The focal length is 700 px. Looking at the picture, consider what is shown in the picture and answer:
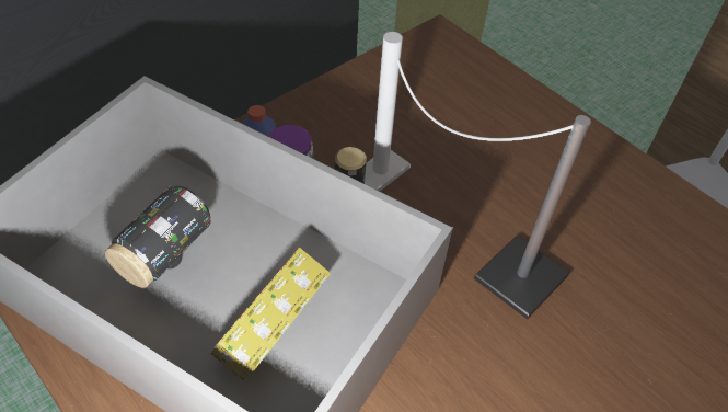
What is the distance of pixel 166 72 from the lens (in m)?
1.606

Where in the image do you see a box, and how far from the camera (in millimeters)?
(269,315), 1034 millimeters

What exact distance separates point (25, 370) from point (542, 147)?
158.5cm

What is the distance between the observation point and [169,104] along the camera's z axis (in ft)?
3.970

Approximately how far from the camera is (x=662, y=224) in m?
1.280

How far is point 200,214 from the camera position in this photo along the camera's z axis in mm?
1101

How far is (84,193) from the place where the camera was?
1195 mm

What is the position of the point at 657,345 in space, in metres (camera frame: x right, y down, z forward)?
(0.472, 0.225, 1.116)

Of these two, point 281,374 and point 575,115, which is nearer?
point 281,374

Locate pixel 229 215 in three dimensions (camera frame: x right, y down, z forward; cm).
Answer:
(-23.8, 1.6, 124.1)

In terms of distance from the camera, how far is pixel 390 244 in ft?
3.703

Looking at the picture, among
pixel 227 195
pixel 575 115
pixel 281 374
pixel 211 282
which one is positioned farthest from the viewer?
pixel 575 115

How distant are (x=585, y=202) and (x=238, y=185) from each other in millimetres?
644

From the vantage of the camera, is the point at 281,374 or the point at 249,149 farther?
the point at 249,149

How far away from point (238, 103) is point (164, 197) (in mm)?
780

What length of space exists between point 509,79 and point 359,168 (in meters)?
0.534

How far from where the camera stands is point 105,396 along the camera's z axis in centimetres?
102.1

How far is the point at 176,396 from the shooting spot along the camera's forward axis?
3.016 ft

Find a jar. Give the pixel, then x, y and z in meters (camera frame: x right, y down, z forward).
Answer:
(158, 236), at (-0.308, 0.045, 1.051)
